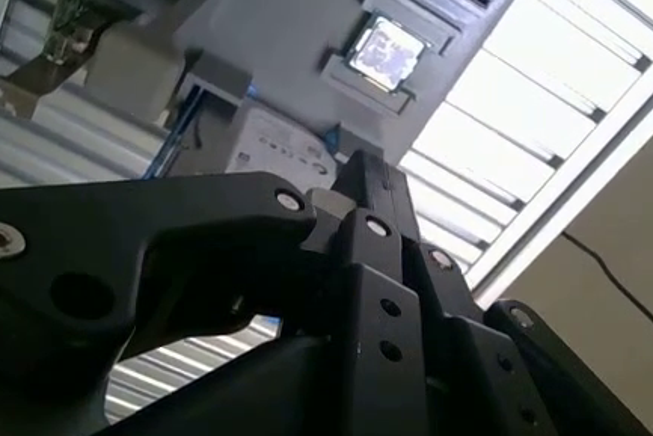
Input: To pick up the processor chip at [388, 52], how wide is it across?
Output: ~3.4 centimetres.
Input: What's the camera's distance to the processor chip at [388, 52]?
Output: ~33.8 centimetres.
